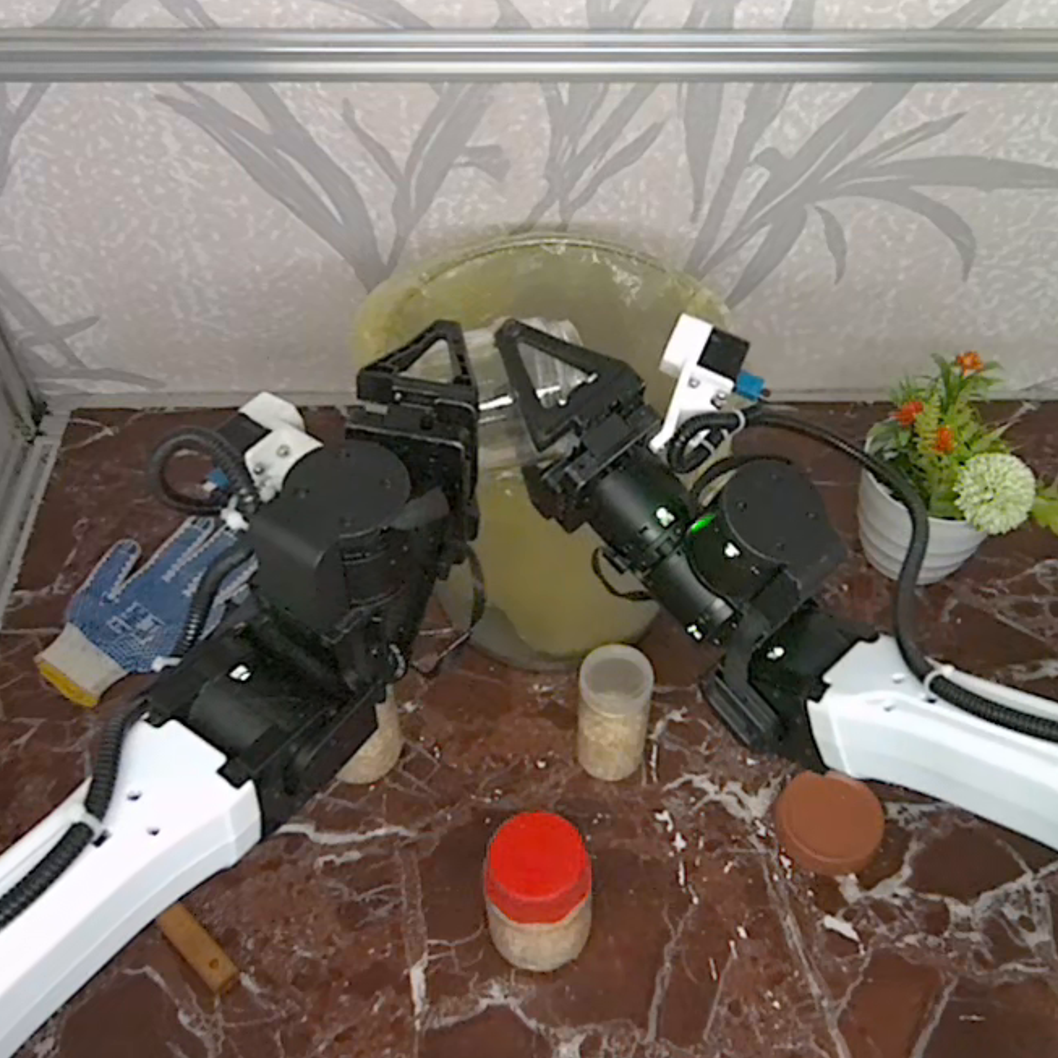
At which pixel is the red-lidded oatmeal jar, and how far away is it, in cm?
(537, 872), 78.0 cm
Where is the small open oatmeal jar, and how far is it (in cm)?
(614, 703), 91.6 cm
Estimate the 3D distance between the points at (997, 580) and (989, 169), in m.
0.37
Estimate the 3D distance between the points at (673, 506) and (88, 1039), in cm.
57.1
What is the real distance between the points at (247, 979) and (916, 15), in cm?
90.6
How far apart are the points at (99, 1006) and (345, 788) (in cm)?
23.3
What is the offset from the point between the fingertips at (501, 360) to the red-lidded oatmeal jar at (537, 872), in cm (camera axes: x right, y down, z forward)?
2.1, 32.7, 6.7
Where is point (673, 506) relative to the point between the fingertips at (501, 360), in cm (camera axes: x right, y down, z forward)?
9.8, 8.7, -4.6
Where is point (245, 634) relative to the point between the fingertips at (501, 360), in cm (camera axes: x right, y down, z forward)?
-11.9, 15.0, -13.5
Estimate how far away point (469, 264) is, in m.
0.95
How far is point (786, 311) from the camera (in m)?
1.20
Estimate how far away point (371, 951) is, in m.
0.88
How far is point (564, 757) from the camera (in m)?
0.98
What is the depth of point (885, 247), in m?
1.14
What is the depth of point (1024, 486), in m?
0.96
